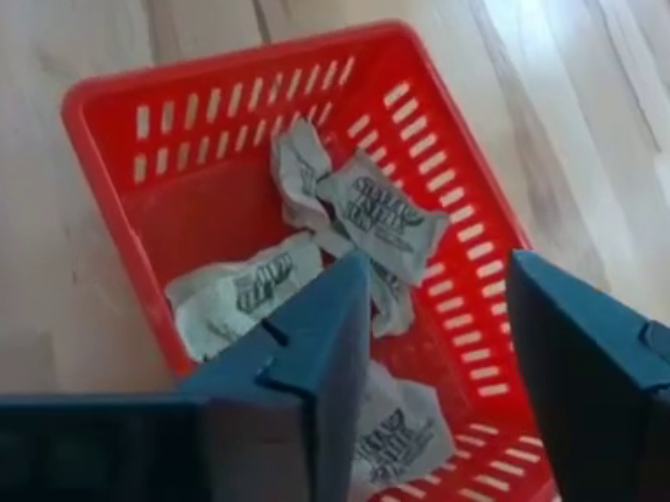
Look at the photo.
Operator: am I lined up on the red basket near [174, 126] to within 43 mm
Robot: no
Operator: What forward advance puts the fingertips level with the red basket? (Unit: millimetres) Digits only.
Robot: 66
